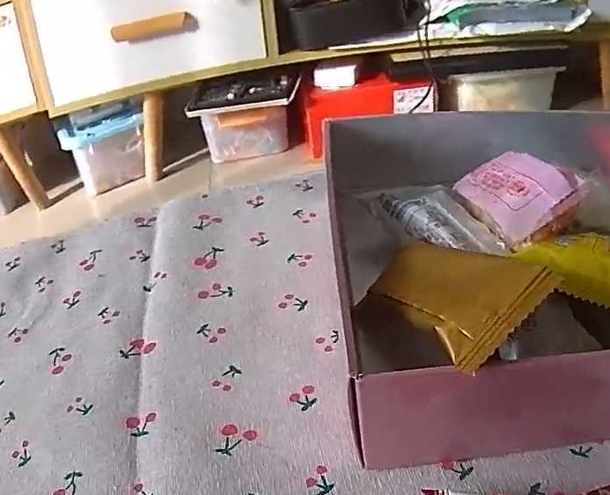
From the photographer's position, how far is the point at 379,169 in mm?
357

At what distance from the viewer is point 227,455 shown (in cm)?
23.0

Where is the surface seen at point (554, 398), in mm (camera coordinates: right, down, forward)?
(79, 47, 194)

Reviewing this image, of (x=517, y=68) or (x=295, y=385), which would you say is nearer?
(x=295, y=385)

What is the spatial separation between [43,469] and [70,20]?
89.4 centimetres

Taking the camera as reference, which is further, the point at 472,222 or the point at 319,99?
the point at 319,99

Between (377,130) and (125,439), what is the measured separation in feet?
0.66

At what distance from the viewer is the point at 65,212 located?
1.13 meters

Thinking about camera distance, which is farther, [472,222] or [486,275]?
[472,222]

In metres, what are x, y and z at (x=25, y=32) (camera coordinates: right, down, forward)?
(-0.459, -0.360, 0.955)

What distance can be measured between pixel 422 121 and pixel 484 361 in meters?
0.19

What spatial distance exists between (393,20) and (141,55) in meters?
0.40

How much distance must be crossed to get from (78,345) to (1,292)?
8.7 centimetres

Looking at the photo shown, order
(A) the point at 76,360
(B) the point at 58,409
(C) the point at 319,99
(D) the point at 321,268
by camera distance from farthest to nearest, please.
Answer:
(C) the point at 319,99 > (D) the point at 321,268 > (A) the point at 76,360 > (B) the point at 58,409

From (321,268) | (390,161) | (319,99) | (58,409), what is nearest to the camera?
(58,409)

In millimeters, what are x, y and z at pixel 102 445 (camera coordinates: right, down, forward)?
(-83, 74, 243)

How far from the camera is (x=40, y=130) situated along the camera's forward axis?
117.1 cm

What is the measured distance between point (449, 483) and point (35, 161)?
3.816 feet

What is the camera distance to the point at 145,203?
110.4 cm

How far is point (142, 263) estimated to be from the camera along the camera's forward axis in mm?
346

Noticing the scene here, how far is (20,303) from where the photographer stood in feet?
1.11

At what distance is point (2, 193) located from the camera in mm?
1151

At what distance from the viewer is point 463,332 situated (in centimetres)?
19.2
